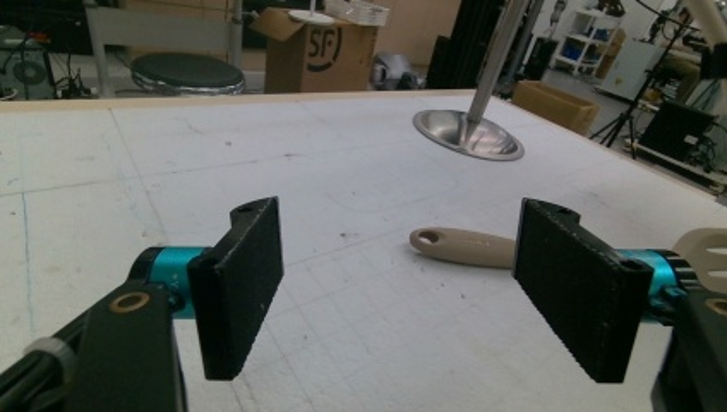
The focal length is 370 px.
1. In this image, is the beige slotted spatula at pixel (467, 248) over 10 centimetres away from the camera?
Yes.
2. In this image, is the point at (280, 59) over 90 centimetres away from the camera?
Yes.
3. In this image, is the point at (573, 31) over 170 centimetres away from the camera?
Yes.
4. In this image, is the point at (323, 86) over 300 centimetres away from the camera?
No.
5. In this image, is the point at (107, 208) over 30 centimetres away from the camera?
No.
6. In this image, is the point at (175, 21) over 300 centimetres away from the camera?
No.
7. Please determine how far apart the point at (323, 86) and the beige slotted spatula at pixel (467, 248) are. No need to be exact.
Looks like 176 centimetres.
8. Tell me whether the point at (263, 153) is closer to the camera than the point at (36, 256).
No.
